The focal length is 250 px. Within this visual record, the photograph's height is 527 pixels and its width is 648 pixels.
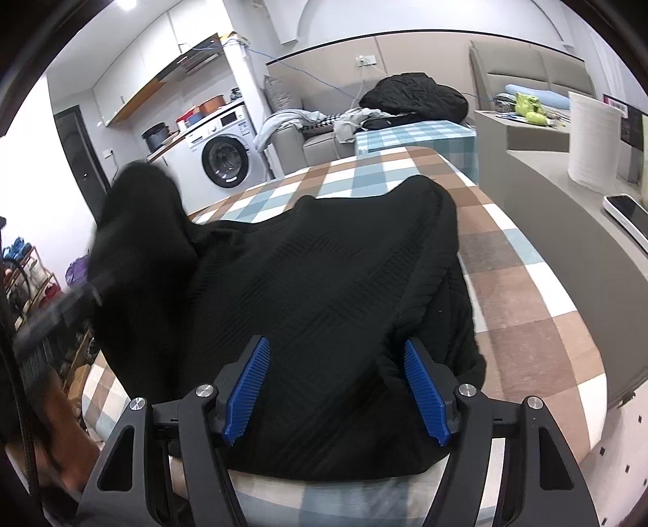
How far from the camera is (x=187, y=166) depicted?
2.08 metres

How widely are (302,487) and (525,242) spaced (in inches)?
12.21

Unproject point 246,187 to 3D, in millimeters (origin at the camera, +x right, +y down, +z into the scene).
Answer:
(-837, -910, 2172)

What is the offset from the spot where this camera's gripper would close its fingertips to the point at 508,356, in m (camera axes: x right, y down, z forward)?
(0.130, 0.019, 0.015)

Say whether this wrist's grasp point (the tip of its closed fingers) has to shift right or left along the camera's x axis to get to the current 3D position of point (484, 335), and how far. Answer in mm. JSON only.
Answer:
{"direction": "right", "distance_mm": 118}

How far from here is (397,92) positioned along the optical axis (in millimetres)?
1486

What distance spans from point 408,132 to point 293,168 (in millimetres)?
996

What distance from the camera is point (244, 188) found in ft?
7.13

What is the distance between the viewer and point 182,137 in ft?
6.17

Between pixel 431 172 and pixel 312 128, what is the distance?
170.9 cm

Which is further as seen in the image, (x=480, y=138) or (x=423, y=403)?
(x=480, y=138)

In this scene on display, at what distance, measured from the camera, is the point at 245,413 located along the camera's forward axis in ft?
0.26

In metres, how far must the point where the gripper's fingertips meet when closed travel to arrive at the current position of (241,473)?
0.12

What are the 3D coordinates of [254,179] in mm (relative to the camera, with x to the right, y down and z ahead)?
(-750, -964, 2123)

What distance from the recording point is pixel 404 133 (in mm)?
1165

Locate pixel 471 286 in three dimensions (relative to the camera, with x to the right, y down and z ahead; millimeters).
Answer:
(127, 5, 202)

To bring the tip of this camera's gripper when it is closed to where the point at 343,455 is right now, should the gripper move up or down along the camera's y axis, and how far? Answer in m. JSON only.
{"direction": "down", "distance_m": 0.063}

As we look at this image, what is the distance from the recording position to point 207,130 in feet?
5.76

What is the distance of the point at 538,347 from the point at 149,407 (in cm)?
23.6

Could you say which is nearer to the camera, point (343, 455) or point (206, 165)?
point (343, 455)

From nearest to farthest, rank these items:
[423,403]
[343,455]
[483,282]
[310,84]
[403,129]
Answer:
1. [423,403]
2. [343,455]
3. [483,282]
4. [403,129]
5. [310,84]

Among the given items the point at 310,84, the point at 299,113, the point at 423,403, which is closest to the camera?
the point at 423,403

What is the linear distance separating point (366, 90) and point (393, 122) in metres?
1.10

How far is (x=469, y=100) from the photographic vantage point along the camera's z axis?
2015 mm

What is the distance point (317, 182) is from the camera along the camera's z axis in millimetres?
515

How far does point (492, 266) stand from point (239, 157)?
227.7 cm

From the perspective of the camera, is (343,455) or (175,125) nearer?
(343,455)
